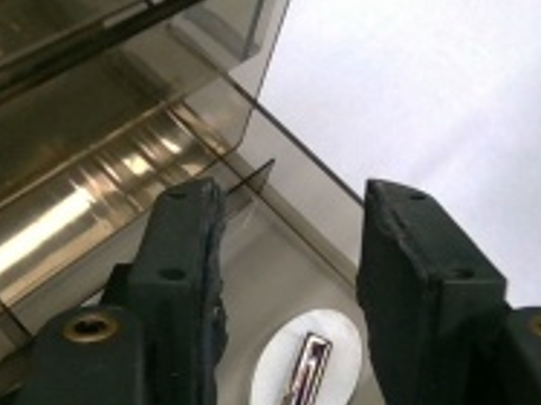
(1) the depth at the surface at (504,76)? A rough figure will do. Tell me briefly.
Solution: Relative to the camera, the surface at (504,76) sits at a depth of 23 cm.
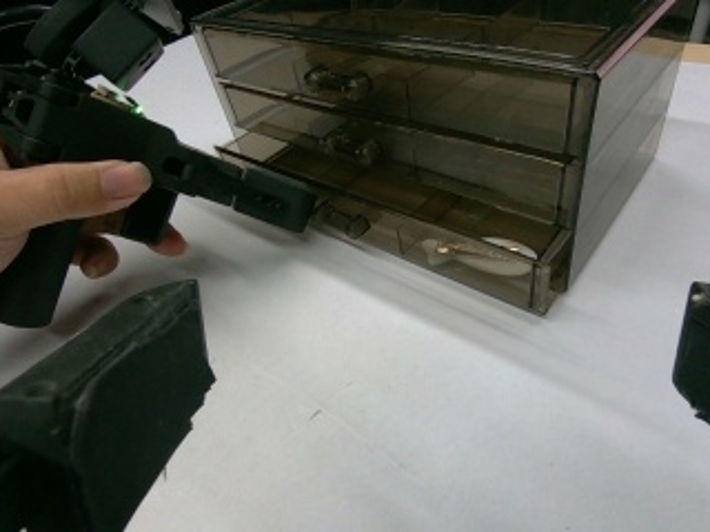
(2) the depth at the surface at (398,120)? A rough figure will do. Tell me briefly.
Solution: Relative to the camera, the surface at (398,120) sits at a depth of 22 cm.
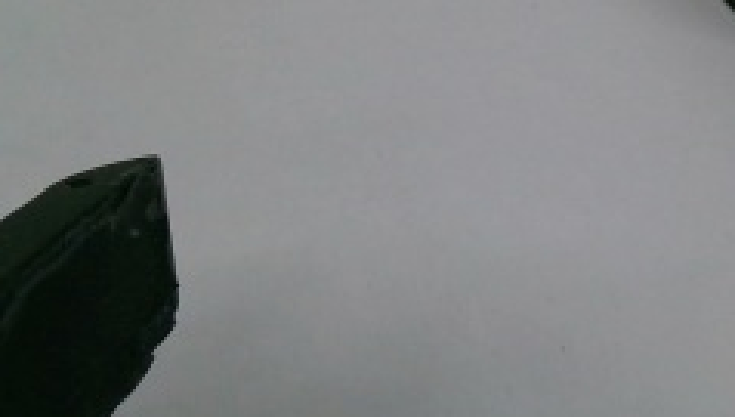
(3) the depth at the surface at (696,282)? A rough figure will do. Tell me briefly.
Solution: Relative to the camera, the surface at (696,282) sits at a depth of 18 cm.
